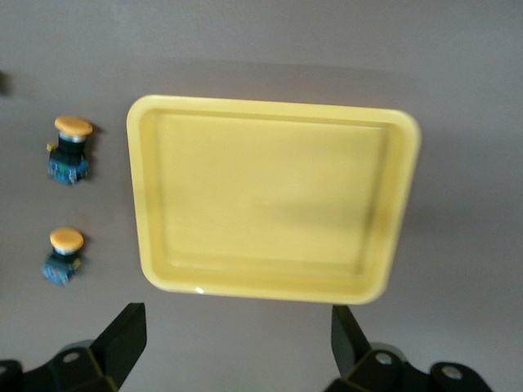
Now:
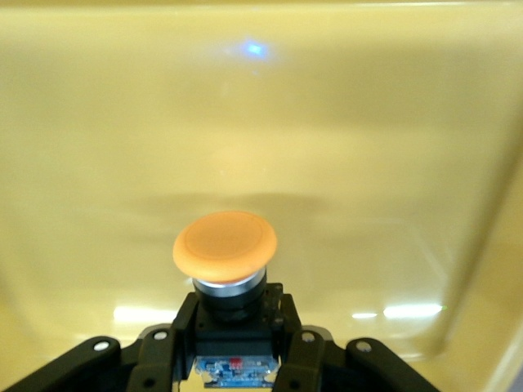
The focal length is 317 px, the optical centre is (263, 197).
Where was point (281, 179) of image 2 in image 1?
[292, 179]
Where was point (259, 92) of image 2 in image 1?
[286, 146]
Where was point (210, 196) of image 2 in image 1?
[263, 184]
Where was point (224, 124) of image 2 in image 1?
[272, 156]
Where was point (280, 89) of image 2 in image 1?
[294, 146]
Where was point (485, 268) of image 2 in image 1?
[375, 224]
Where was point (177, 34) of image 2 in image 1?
[261, 126]
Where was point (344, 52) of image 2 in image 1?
[316, 135]
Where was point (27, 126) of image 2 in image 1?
[200, 151]
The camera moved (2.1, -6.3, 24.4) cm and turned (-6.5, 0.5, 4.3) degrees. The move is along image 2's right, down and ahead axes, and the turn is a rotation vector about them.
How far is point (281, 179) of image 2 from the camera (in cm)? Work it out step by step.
Same point in image 1: (292, 179)
Lens distortion: small
With the camera's turn undone = (292, 179) rotated by (6.5, -0.5, -4.3) degrees = (287, 141)
Shift in y = 141 − 179 = -38 px
Pixels from centre = 141 − 197 = -56 px
Depth = (focal length × move down − pixels from centre × move ahead) ÷ shift = (317 × (-6.3) − (-56) × 24.4) ÷ (-38) = (-1997.1 − (-1366.4)) ÷ (-38) = -630.7 ÷ (-38) = 16.6 cm
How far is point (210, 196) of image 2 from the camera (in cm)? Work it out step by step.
Same point in image 1: (263, 184)
Lens distortion: small
With the camera's turn undone = (263, 184) rotated by (6.5, -0.5, -4.3) degrees = (258, 148)
Shift in x = 258 − 210 = 48 px
Pixels from centre = 258 − 263 = -5 px
Depth = (focal length × move right − pixels from centre × move ahead) ÷ shift = (317 × 2.1 − (-5) × 24.4) ÷ 48 = (665.7 − (-122)) ÷ 48 = 787.7 ÷ 48 = 16.4 cm
